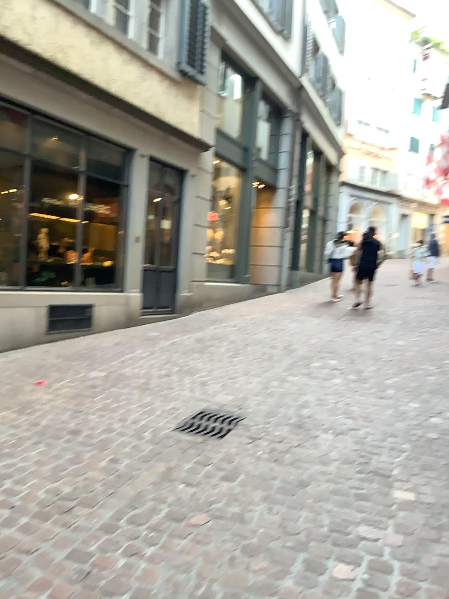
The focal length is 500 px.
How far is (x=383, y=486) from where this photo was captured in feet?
8.65

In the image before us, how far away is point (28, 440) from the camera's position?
306 cm

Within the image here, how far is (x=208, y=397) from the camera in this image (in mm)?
4020

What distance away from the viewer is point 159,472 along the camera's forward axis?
272 cm

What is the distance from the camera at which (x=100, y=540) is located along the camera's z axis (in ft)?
6.94

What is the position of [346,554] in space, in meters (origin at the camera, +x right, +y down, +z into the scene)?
(0.50, 1.08, 2.05)

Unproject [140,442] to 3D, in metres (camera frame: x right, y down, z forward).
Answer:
(-0.52, 0.93, 3.12)

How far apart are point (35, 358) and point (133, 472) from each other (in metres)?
2.61

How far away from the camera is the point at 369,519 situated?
7.59 ft

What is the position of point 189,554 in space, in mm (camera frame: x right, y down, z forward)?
(-139, 1065, 2029)

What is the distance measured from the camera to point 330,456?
117 inches

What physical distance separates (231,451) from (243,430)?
0.35 meters

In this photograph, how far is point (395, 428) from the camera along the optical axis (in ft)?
11.5

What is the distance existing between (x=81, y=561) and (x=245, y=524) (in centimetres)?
72

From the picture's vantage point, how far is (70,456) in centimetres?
288
